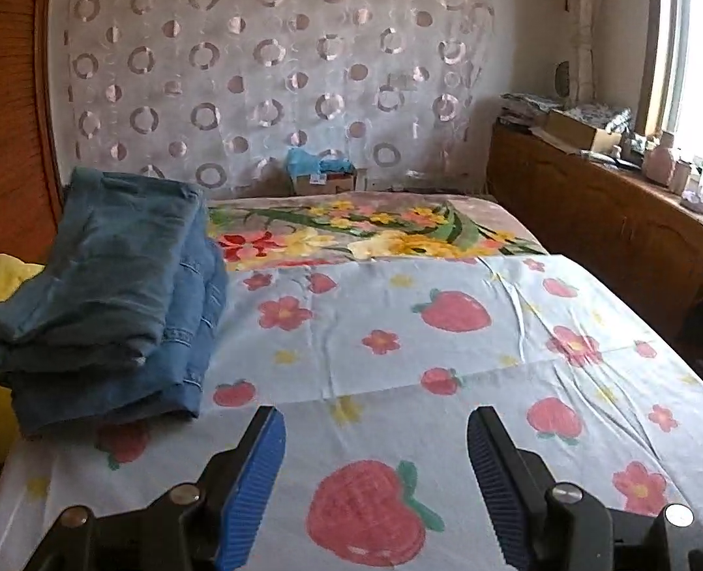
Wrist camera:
> Tell me the distance between the camera and pixel x=568, y=134. A rough figure will do.
The depth is 1.6 metres.
> How far into the scene is the strawberry-print sheet at pixel x=447, y=376, counting from the camera? A rough figure will do.
Close to 0.3 metres.
> Is the floral blanket at pixel x=382, y=233 at less than 0.64 metres from the camera?
Nope
> distance pixel x=516, y=233 and the strawberry-print sheet at pixel x=447, y=376
A rough figure will do.
Just about 1.1 metres.
> I'd like the distance from the camera to the cluttered low wooden cabinet at pixel x=610, y=219. A rough figure will do.
The depth is 1.4 metres.
> Is the distance from the camera to pixel x=653, y=38 smaller than the distance from the camera to pixel x=572, y=311?
Nope
> What's the length of the vector from the floral blanket at pixel x=382, y=233 to the cluttered low wooden cabinet at pixel x=610, y=219? A rough figure will do.
It's about 1.0 metres.
